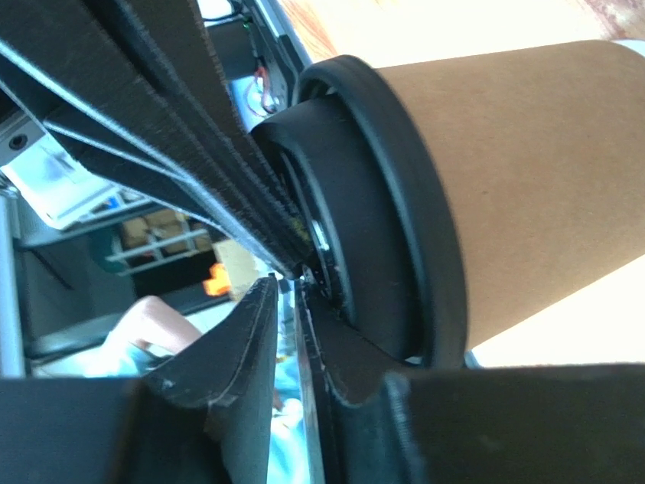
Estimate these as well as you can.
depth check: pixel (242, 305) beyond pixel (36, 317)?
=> no
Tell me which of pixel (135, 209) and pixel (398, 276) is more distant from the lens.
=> pixel (135, 209)
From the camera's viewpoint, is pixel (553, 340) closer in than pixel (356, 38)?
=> yes
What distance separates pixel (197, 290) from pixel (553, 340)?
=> 4.515 m
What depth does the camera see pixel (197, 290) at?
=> 4.541 m
